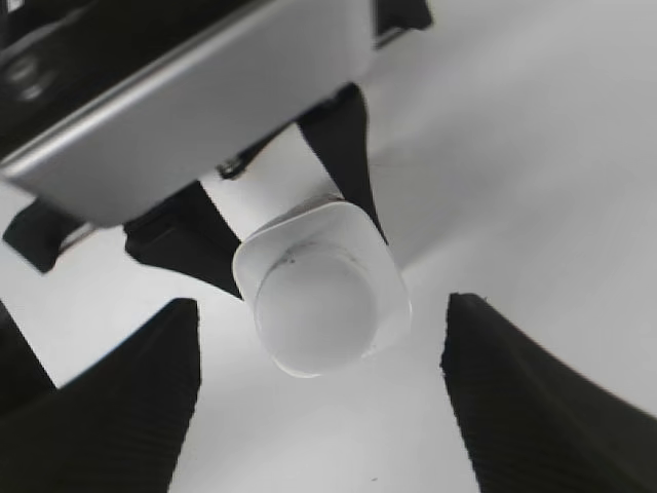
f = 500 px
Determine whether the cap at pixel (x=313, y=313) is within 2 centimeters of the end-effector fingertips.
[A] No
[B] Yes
[A]

